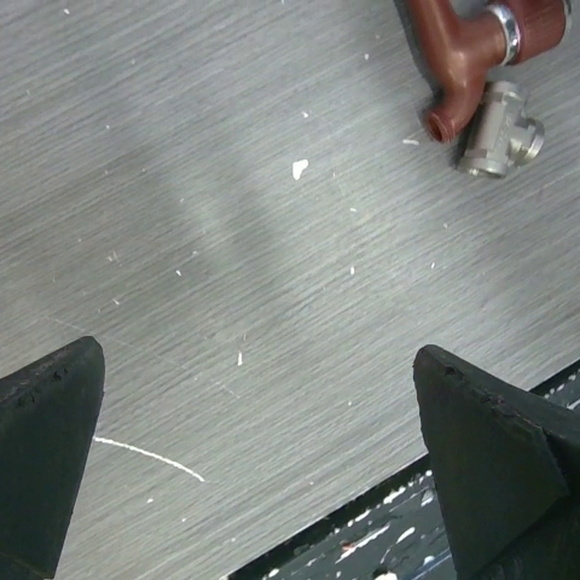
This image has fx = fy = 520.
Prompt: In the picture, is moving to the silvery tee fitting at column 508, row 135 from the centre a move away from or towards the right edge?
A. towards
B. away from
Response: A.

Prompt: If a spotlight crossed the photo starting at the right edge, would it light the reddish-brown faucet before or after lighting the centre?
A. before
B. after
Response: A.

Prompt: If the camera were rotated 180 degrees about its viewing axis, would the silvery tee fitting appear to the right of the gripper?
A. yes
B. no
Response: B.

